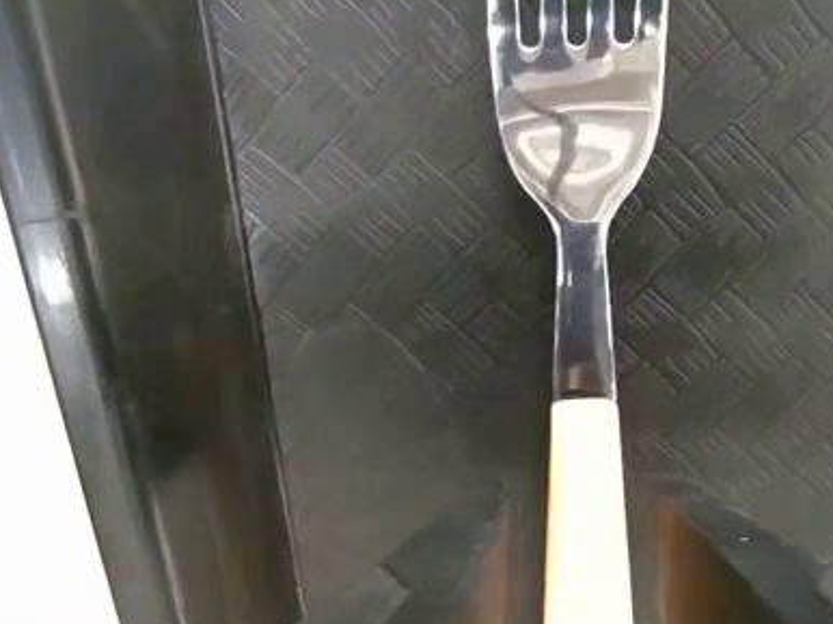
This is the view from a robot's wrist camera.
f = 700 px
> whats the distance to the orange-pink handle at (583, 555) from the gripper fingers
The Euclidean distance from the gripper fingertips to the orange-pink handle at (583, 555) is 1.1 centimeters.
